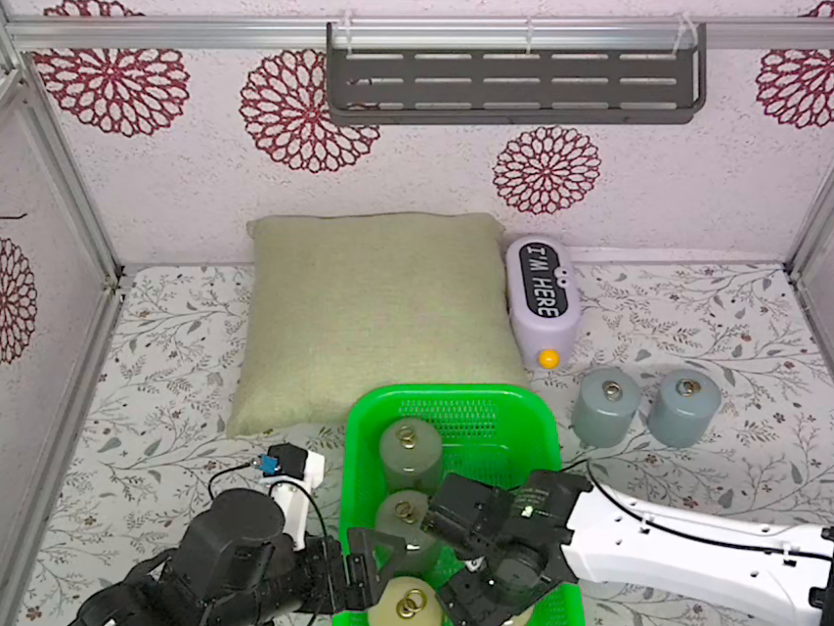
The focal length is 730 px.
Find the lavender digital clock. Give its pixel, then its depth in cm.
(543, 278), 108.1 cm
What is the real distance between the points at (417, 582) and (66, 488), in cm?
51.7
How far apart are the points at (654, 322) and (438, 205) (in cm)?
39.9
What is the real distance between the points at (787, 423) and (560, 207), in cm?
47.9
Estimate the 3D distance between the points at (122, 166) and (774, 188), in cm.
103.2
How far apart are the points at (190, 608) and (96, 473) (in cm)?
54.2
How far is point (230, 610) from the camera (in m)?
0.562
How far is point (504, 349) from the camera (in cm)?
101.0
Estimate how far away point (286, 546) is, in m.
0.649
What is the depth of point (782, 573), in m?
0.469
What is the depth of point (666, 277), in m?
1.236
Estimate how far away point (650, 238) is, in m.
1.260
